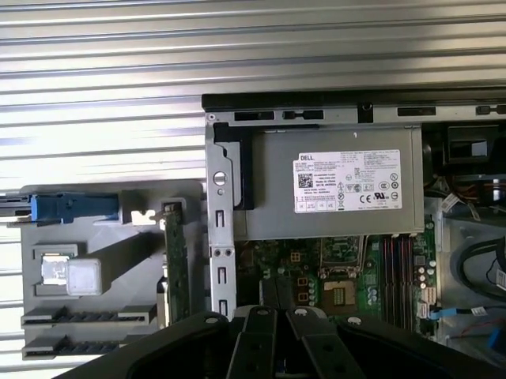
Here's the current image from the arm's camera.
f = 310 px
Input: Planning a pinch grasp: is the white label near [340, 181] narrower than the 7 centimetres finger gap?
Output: yes
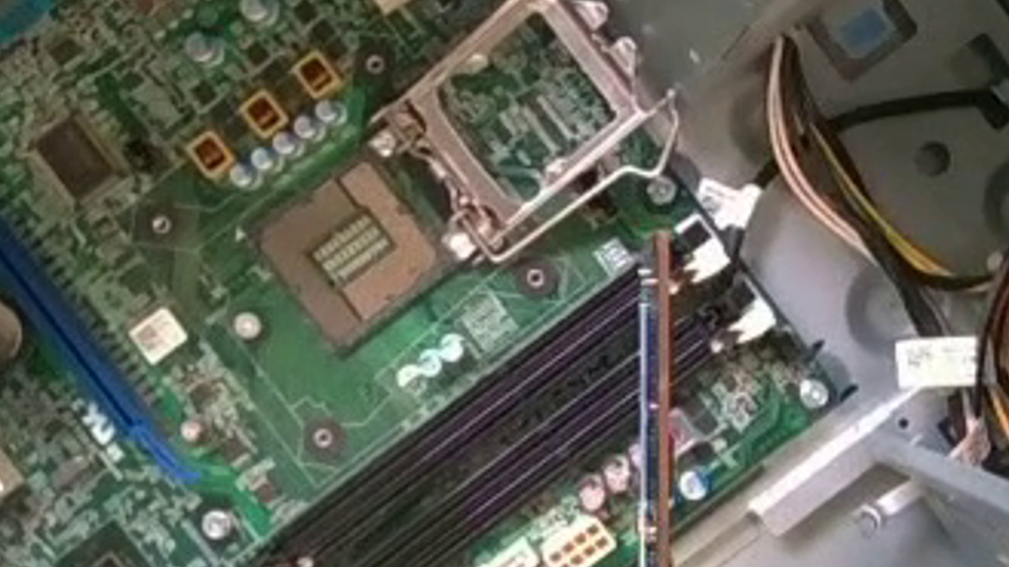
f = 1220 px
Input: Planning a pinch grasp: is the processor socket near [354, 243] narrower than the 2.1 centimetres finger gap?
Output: no
